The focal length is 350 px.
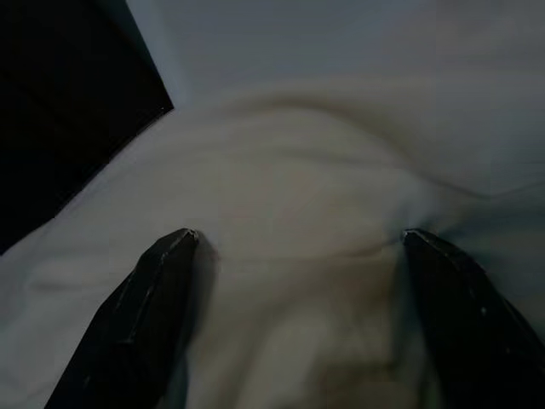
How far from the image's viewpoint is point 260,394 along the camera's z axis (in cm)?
8.7

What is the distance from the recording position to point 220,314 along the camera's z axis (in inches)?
3.90

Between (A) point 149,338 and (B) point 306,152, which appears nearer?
(A) point 149,338

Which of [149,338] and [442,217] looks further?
[442,217]

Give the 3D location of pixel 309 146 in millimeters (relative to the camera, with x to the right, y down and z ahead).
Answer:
(12, -19, 117)

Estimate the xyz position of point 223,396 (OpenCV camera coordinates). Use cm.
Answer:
(-1.3, 4.8, 8.7)

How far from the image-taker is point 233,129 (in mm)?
129

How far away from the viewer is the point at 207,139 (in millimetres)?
130

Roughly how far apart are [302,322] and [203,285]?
3.2 cm

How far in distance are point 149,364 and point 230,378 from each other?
0.023m

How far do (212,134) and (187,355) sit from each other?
2.99 inches

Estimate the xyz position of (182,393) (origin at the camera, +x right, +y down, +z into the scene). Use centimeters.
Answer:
(-2.3, 4.8, 8.9)

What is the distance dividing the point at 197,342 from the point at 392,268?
0.060 meters

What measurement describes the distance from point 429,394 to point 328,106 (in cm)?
9.3

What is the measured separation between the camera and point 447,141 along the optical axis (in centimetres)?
11.0

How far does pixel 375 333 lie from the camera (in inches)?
3.70

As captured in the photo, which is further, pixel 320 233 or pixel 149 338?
pixel 320 233

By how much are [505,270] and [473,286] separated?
2.6 cm

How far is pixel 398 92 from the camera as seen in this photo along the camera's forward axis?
119 mm

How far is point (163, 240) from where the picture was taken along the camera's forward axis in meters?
0.100

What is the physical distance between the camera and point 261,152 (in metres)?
0.122
